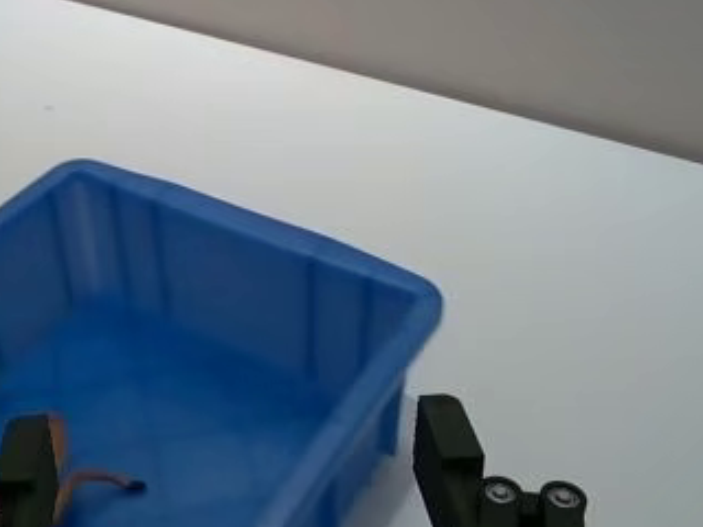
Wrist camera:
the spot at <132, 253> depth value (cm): 37.2
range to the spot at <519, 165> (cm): 49.6
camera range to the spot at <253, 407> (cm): 35.7
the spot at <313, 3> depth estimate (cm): 56.5
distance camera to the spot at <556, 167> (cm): 49.5
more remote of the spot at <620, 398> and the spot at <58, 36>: spot at <58, 36>
